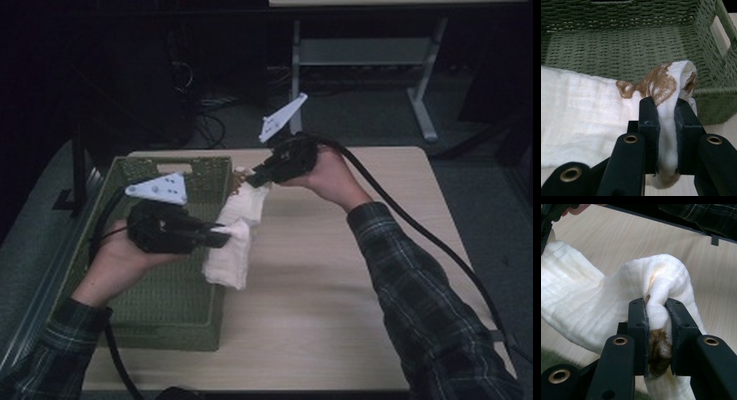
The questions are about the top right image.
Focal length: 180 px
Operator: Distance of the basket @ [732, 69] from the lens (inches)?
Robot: 10.4 in
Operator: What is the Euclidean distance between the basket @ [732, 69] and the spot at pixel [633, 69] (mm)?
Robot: 182 mm
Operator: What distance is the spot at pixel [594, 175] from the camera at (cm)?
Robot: 6.1 cm
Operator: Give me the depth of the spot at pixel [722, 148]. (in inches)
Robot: 2.5 in
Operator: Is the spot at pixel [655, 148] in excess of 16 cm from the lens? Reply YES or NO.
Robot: NO
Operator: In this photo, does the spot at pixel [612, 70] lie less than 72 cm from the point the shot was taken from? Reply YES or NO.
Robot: YES
